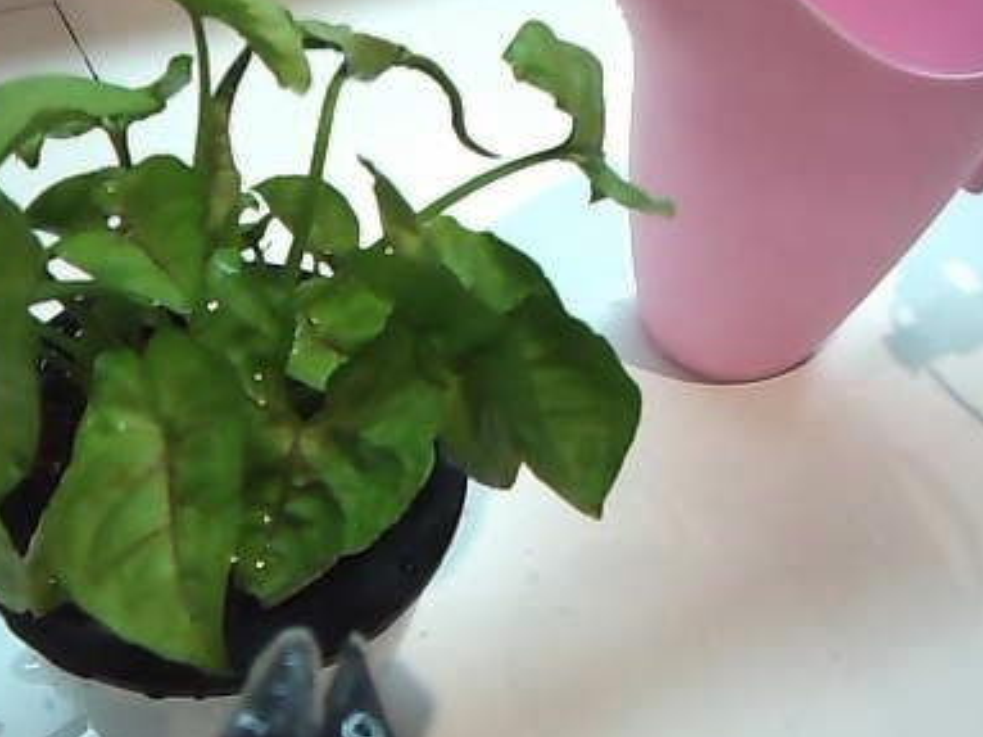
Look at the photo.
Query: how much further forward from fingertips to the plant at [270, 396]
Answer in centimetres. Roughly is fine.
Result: around 12 centimetres
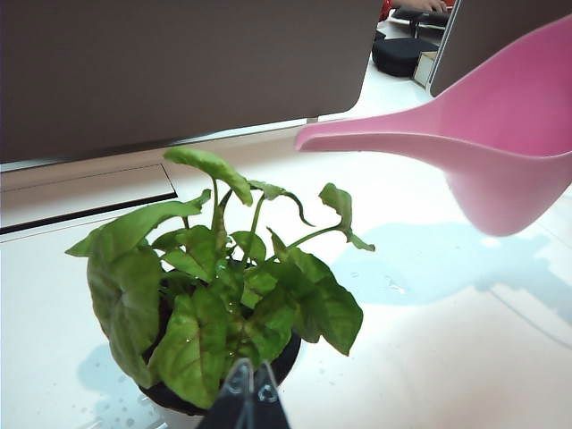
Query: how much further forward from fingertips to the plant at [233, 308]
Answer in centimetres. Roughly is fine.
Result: around 11 centimetres
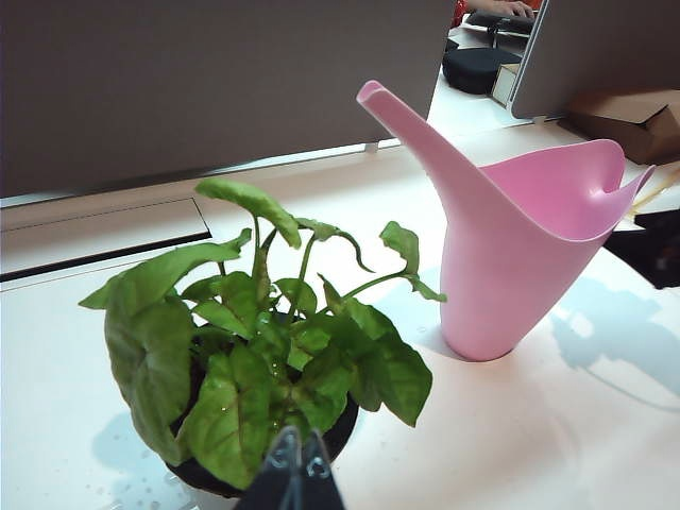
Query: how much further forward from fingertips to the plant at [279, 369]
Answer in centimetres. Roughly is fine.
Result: around 11 centimetres
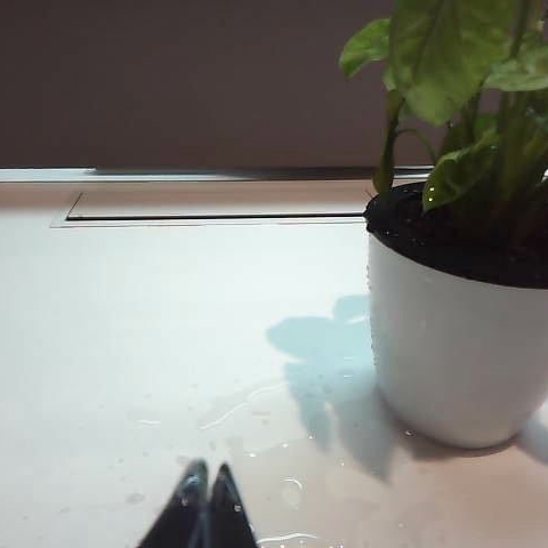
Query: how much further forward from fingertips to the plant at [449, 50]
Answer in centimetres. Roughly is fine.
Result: around 14 centimetres
